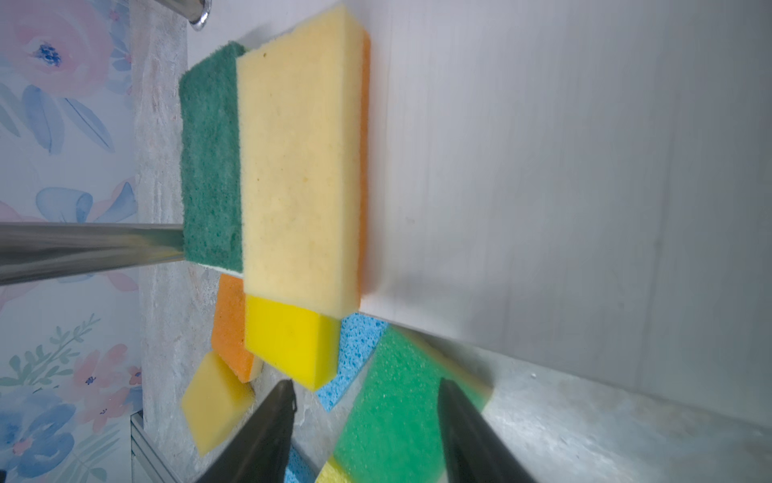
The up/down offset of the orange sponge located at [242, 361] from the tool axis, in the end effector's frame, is 13 centimetres down.
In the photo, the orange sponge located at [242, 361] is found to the left of the gripper.
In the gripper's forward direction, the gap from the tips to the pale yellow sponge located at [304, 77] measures 7 centimetres.
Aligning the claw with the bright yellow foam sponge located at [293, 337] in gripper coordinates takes 5 centimetres left and 6 centimetres down.
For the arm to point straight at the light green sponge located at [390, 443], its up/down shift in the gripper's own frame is 11 centimetres down.
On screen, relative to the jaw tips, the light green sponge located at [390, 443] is lower.
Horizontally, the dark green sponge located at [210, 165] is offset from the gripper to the left.
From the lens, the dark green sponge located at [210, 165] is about 16 centimetres away.
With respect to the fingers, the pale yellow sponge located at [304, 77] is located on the left.
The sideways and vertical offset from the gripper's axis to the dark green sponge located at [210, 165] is 9 centimetres left and 5 centimetres up.
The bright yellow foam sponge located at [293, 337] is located 11 centimetres from the end effector's fingertips.
